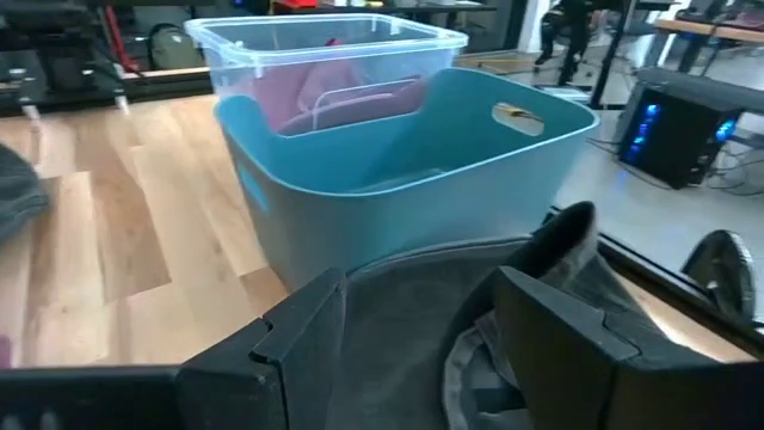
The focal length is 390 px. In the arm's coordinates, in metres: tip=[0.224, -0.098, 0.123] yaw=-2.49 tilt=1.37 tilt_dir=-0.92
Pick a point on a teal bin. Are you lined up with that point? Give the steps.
Teal bin: at (436, 191)
Spot straight below the gripper: below the image
Error right in the image: about 0.016 m
Error up in the image: about 0.106 m
Image right, in the arm's axes = (cos(yaw), sin(yaw)) = (cos(-2.49), sin(-2.49)) = (-0.795, -0.606)
Image up, in the arm's axes = (-sin(yaw), cos(yaw)) = (0.606, -0.795)
Move = error right * image right + error up * image up = 0.016 * (-0.795, -0.606) + 0.106 * (0.606, -0.795) = (0.052, -0.094) m
Target = tip + move = (0.224, -0.098) + (0.052, -0.094) = (0.276, -0.192) m
Length of the move = sqrt(0.052^2 + (-0.094)^2) = 0.107 m
Lined up (within 0.02 m)? 0.107 >= 0.02, so no
